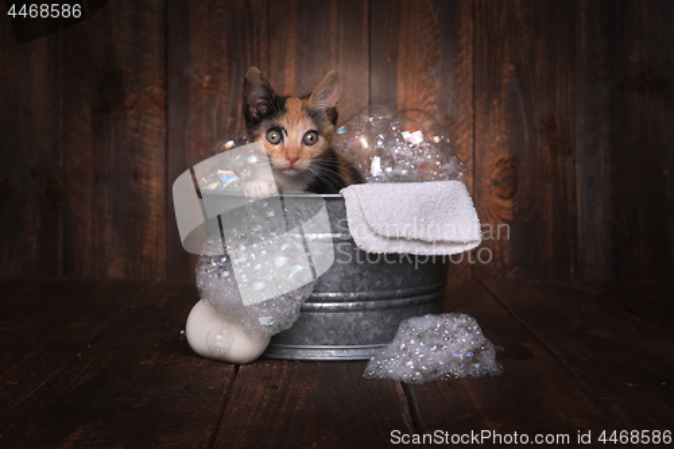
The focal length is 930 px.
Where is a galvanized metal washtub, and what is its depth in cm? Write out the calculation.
Location: (359, 298)
Opposite edges: (271, 357), (438, 256)
Span in the image = √((438 - 271)² + (357 - 256)²) = 195 px
Physical span ≈ 16.8 cm
Depth = focal length · physical span / span in the image = 930 · 16.8 / 195 = 80.1 cm
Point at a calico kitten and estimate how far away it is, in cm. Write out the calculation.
Location: (295, 138)
Opposite edges: (255, 68), (324, 192)
Span in the image = √((324 - 255)² + (192 - 68)²) = 142 px
Physical span ≈ 12.9 cm
Depth = focal length · physical span / span in the image = 930 · 12.9 / 142 = 84.5 cm
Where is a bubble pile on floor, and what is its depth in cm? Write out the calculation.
Location: (436, 351)
Opposite edges: (368, 363), (492, 344)
Span in the image = √((492 - 368)² + (363 - 344)²) = 125 px
Physical span ≈ 10.5 cm
Depth = focal length · physical span / span in the image = 930 · 10.5 / 125 = 78.1 cm
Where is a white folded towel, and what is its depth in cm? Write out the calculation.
Location: (413, 217)
Opposite edges: (347, 212), (479, 223)
Span in the image = √((479 - 347)² + (223 - 212)²) = 132 px
Physical span ≈ 11.0 cm
Depth = focal length · physical span / span in the image = 930 · 11.0 / 132 = 77.5 cm
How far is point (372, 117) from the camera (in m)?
0.907
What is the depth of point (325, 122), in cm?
88.3
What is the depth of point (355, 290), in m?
0.797
